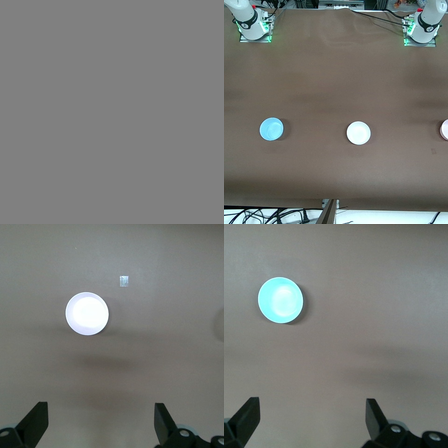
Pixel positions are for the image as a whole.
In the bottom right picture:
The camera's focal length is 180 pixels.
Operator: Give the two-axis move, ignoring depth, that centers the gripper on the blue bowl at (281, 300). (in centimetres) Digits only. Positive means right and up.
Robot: (-11.4, 12.2)
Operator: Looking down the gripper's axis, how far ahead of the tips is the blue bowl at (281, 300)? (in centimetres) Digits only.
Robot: 36.6
